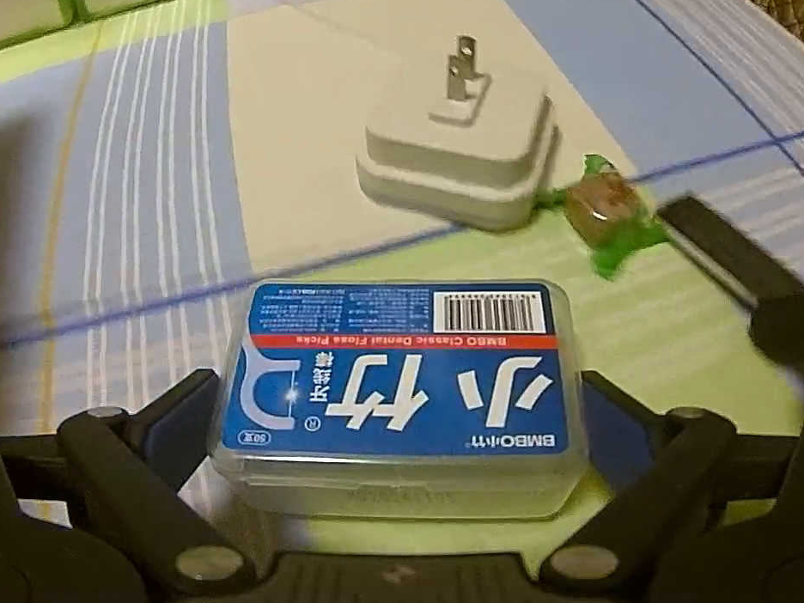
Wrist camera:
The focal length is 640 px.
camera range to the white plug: 20.5 centimetres
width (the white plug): 6.2 centimetres
